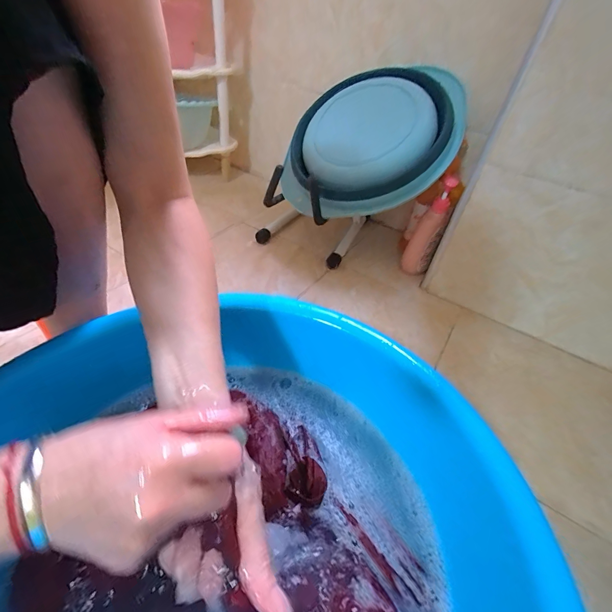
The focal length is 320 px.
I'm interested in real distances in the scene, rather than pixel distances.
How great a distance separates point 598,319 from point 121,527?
755mm

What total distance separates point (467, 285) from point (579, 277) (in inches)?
7.31

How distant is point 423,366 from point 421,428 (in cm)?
6.5

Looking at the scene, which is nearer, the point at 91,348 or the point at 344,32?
the point at 91,348

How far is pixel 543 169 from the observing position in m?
0.53

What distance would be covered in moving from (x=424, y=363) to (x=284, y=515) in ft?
0.68

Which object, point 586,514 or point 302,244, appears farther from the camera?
point 302,244

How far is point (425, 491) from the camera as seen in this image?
348 millimetres

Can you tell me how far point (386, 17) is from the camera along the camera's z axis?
2.313ft

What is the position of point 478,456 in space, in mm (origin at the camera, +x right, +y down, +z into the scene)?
(155, 136, 291)

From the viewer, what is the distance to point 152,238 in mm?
280

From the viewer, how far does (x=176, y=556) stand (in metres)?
0.22

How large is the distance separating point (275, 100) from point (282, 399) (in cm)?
90.8

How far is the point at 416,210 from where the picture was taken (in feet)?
2.54

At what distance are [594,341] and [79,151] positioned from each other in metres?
0.82

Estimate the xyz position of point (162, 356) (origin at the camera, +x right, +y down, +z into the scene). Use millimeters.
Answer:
(-118, 41, 266)

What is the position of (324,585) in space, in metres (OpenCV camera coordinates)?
(0.016, 0.240, 0.277)

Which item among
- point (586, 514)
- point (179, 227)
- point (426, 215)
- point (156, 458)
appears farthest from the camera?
point (426, 215)

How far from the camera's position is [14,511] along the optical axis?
6.74 inches

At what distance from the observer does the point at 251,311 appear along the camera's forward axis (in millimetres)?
435

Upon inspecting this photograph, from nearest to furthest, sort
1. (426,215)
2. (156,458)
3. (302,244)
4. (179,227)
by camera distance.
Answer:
(156,458), (179,227), (426,215), (302,244)

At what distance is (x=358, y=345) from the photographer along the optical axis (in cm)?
39.0

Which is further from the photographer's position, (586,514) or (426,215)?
(426,215)
